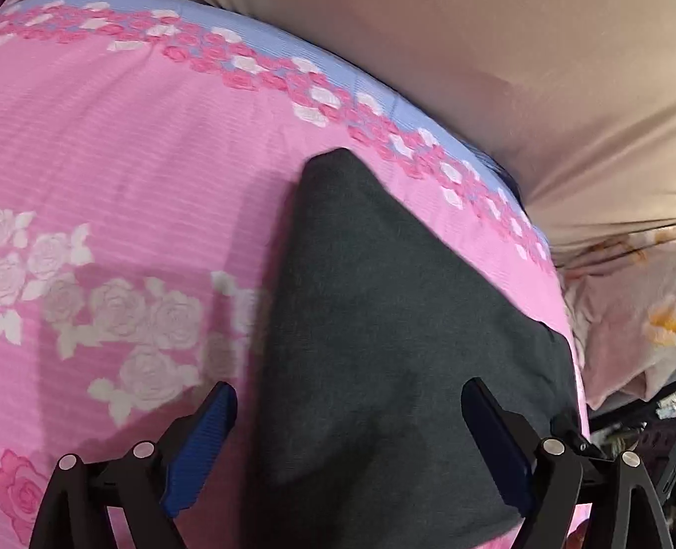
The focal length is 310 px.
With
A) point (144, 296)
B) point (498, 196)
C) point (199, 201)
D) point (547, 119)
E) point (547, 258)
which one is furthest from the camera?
point (547, 258)

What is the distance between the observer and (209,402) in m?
0.090

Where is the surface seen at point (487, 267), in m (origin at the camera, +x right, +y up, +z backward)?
(0.166, 0.011, -0.315)

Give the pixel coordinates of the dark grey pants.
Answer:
[390, 346]

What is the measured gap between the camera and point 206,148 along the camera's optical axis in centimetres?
16.4

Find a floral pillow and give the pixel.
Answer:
[658, 307]

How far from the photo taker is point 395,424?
0.134m

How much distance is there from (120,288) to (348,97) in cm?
31.1

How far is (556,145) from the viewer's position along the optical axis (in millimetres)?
396

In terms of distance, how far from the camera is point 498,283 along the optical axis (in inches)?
12.36

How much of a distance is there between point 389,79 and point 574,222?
1.550ft

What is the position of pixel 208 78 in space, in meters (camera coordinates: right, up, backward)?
(-0.105, 0.160, -0.196)

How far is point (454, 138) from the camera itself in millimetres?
449

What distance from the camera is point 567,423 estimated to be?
0.625 feet

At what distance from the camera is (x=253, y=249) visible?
15.3 cm

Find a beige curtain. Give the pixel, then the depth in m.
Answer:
[499,68], 0.288 m

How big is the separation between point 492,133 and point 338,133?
0.328 m

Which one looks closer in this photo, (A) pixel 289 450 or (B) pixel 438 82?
(A) pixel 289 450

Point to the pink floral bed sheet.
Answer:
(101, 167)

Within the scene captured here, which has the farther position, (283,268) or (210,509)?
(283,268)

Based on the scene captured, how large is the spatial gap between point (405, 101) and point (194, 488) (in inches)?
18.71
